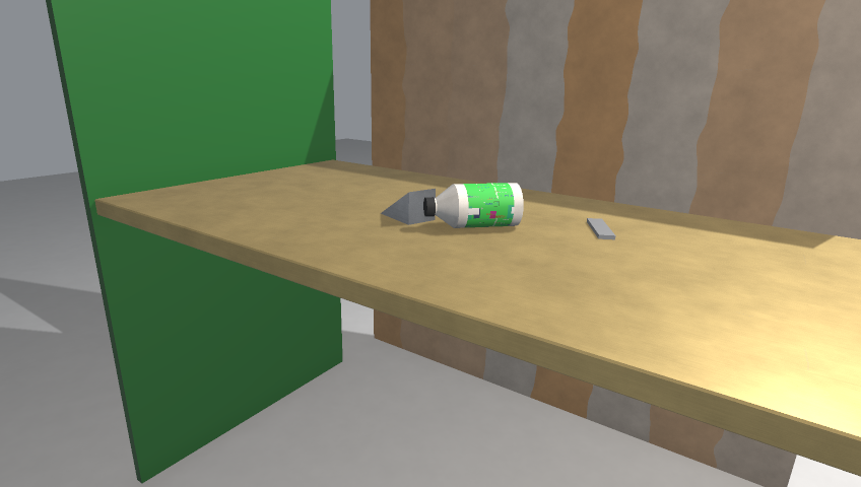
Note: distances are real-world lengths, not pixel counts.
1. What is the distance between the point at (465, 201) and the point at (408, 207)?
96 millimeters.
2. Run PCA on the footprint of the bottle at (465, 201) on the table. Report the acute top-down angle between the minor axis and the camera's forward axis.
12 degrees.
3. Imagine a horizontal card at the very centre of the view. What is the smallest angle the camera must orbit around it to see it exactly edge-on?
18 degrees.
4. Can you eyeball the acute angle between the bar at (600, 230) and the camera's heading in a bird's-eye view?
5 degrees.
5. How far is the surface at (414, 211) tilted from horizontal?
90 degrees.
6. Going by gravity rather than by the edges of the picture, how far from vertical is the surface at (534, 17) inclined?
0 degrees.
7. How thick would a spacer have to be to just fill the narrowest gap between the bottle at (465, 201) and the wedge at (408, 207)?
15 millimeters.
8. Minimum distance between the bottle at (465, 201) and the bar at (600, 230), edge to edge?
115 millimeters.
